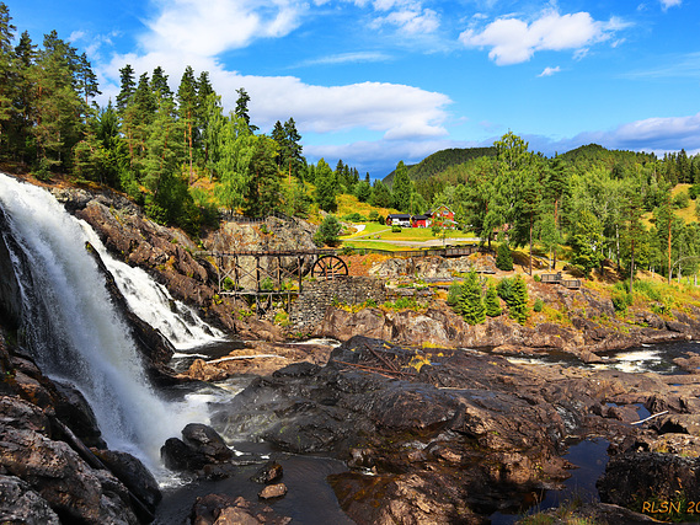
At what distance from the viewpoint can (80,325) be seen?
77.1 feet

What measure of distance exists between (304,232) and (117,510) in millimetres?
61580

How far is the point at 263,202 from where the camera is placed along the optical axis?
7015 cm

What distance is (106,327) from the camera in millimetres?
25088

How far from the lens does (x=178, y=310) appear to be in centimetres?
4011

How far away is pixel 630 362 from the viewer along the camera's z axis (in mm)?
38950

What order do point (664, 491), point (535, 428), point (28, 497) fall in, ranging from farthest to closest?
point (535, 428) > point (664, 491) > point (28, 497)

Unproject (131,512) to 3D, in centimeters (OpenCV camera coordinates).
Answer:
(-648, 740, 1264)

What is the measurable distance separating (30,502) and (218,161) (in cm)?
6753

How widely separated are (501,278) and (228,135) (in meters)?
48.2

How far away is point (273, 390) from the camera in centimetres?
2498

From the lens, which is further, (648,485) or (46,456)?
(648,485)

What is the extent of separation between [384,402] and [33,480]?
14971 millimetres

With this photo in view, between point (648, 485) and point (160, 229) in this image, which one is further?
point (160, 229)

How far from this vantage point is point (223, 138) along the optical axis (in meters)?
71.5

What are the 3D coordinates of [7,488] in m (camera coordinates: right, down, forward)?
(-7.12, 4.72, 8.92)

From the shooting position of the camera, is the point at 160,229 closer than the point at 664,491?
No

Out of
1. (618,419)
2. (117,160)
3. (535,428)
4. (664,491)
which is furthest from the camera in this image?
(117,160)

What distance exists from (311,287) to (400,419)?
3017cm

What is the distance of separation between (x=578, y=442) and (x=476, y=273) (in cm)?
3278

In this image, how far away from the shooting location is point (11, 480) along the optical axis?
9.21 m

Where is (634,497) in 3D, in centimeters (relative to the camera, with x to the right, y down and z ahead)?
(958, 792, 1420)

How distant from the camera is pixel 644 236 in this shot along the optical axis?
199ft
